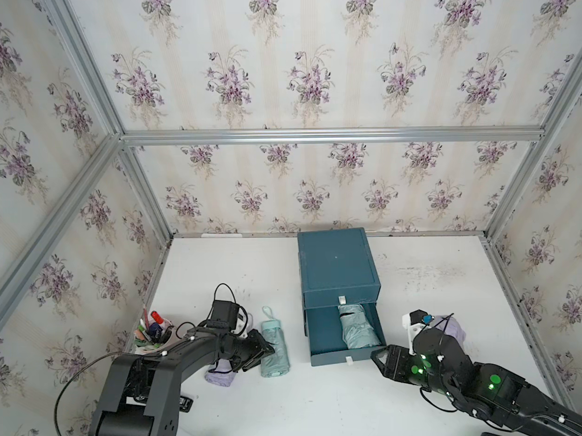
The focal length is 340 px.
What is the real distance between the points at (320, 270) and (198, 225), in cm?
61.3
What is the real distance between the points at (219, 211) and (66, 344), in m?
0.603
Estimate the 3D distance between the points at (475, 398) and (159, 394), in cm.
46.6
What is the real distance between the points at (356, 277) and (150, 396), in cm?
51.0
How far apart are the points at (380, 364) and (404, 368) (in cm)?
6.0
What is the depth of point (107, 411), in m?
0.448
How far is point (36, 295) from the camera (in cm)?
70.3
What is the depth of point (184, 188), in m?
1.120
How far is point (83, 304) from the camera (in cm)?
83.4
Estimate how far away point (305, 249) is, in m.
0.889
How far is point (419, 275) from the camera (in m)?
1.119
